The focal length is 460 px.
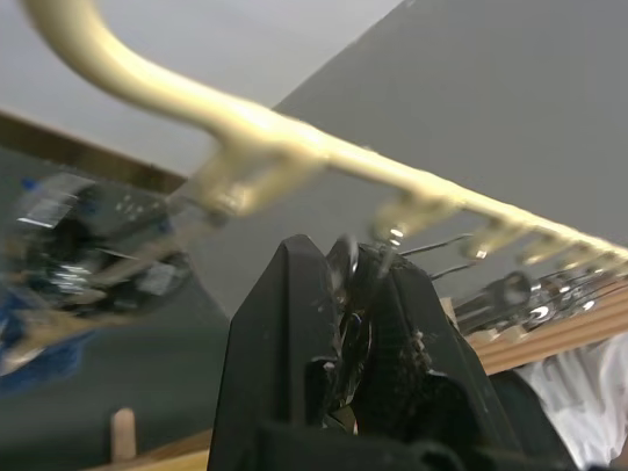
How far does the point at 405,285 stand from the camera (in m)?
0.081

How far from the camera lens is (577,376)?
50.12 inches

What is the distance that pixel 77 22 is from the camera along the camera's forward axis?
6.0cm

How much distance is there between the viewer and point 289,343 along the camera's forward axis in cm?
6.3

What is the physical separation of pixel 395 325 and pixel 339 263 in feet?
0.077

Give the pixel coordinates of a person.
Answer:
(626, 406)

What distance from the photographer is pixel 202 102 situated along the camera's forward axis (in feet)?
0.230

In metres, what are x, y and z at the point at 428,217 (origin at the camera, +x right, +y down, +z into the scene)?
(0.025, -0.004, 0.101)

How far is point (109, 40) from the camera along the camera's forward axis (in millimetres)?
64

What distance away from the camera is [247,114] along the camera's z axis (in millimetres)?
73

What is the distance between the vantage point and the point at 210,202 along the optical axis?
8.6 centimetres

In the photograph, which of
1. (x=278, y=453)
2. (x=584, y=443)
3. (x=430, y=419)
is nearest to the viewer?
(x=278, y=453)

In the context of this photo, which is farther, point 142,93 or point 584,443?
point 584,443

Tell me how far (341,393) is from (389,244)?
0.101 feet

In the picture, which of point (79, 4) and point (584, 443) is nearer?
point (79, 4)

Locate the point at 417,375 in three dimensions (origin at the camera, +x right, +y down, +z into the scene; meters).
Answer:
(0.015, 0.020, 0.066)

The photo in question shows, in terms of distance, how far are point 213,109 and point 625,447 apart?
57.42 inches
